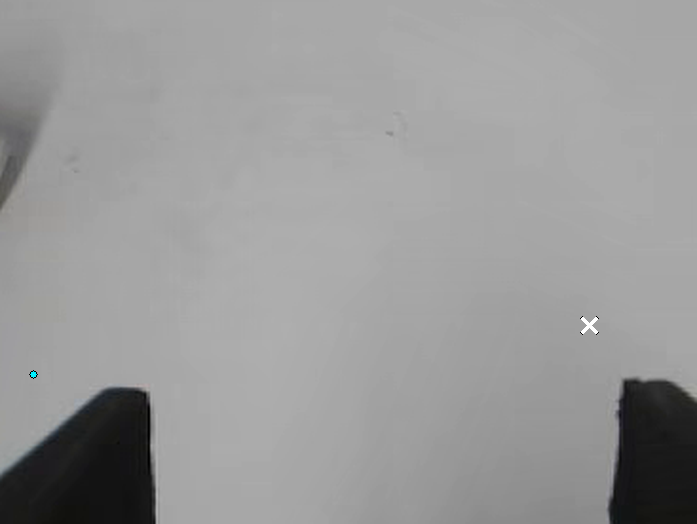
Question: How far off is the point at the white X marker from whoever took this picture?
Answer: approximately 408 mm

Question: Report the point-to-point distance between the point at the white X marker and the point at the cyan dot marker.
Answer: approximately 240 mm

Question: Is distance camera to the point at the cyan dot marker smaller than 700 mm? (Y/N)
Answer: Y

